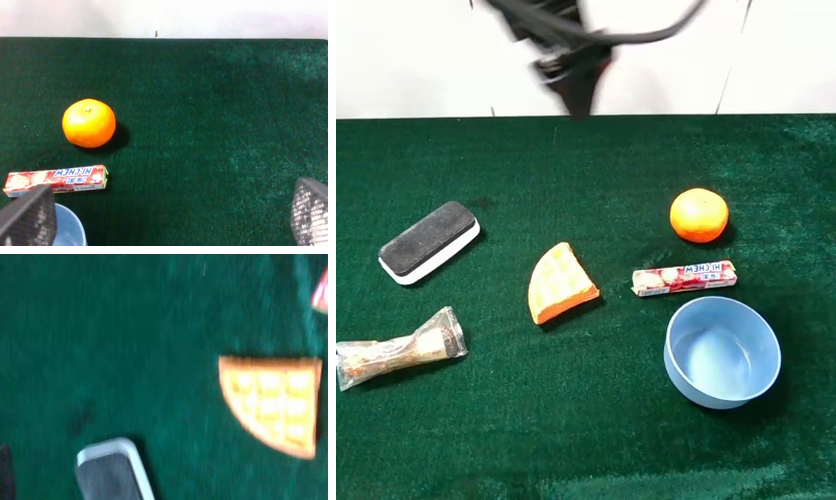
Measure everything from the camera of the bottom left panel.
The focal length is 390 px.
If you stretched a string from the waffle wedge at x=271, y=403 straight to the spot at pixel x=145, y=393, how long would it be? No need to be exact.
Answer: Measured in 3D, the distance from the waffle wedge at x=271, y=403 to the spot at pixel x=145, y=393 is 120 mm.
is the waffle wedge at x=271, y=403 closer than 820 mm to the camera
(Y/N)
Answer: Y.
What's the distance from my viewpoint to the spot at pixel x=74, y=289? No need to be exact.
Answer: The spot at pixel x=74, y=289 is at a depth of 382 mm.
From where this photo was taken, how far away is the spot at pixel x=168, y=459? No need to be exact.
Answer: The spot at pixel x=168, y=459 appears at a camera distance of 391 mm.
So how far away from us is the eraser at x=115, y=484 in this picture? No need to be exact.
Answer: The eraser at x=115, y=484 lies at roughly 373 mm from the camera.
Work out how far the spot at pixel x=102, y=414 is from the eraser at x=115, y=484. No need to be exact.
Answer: The distance of the spot at pixel x=102, y=414 from the eraser at x=115, y=484 is about 70 mm.
